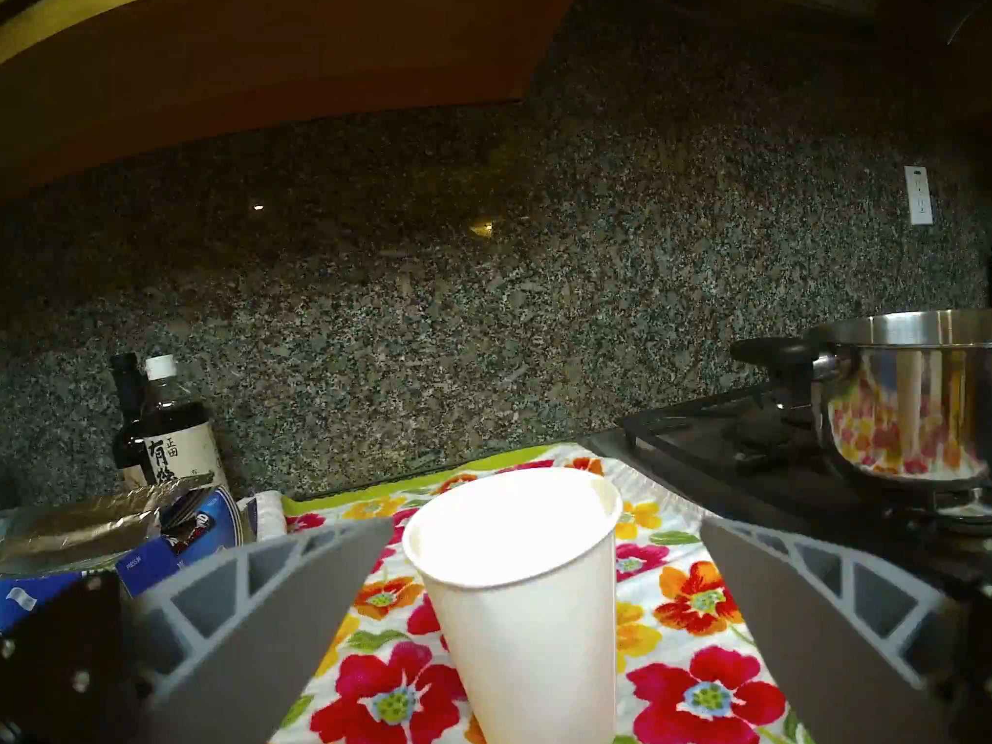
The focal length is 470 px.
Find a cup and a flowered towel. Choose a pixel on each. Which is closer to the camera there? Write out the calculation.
Cup: pixel (523, 613), depth ≈ 14.5 cm
Flowered towel: pixel (704, 693), depth ≈ 20.5 cm
Comparison: 14.5 < 20.5
Answer: cup
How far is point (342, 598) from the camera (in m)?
0.09
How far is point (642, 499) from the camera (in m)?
0.43
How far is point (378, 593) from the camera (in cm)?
33.7
